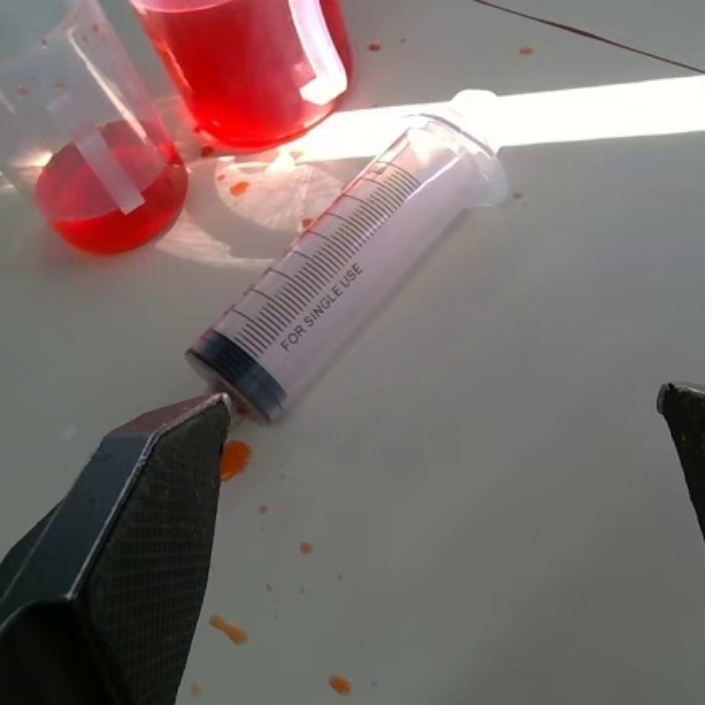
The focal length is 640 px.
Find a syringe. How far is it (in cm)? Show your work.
Pixel: (284, 331)
Opposite edges: (311, 225), (385, 297)
Apparent size = √((385 - 311)² + (297 - 225)²) = 103 px
Real size ≈ 3.6 cm
Depth = focal length · real size / apparent size = 640 · 3.6 / 103 = 22.4 cm
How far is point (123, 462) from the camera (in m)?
0.072
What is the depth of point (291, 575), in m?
0.190
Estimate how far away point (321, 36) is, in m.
0.267
